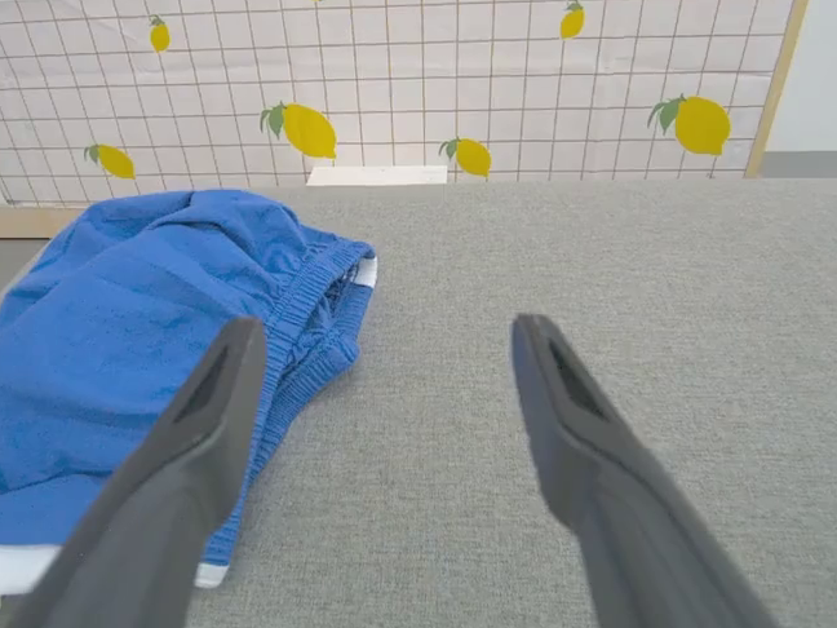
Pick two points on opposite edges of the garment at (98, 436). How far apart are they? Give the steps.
True size ≈ 18.1 cm
Edges: (3, 594), (246, 192)
Size in pixels = √((246 − 3)² + (594 − 192)²) = 470 px
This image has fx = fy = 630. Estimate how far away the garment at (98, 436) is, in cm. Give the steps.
Depth = focal length × true size ÷ size in pixels = 630 × 18.1 ÷ 470 = 24.3 cm
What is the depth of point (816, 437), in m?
0.255
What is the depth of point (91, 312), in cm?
25.0
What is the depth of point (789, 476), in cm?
24.3
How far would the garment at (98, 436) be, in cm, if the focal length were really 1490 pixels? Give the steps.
Depth = focal length × true size ÷ size in pixels = 1490 × 18.1 ÷ 470 = 57.4 cm
